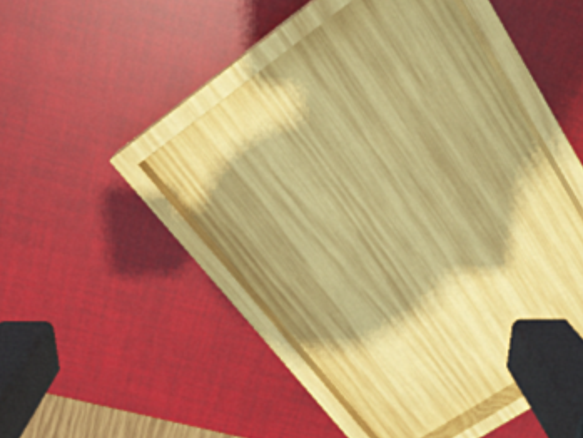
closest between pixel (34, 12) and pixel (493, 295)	Pixel (34, 12)
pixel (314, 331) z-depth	27 centimeters
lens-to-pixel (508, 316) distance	27 centimeters
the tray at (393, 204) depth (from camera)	25 centimeters
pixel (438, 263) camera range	26 centimeters
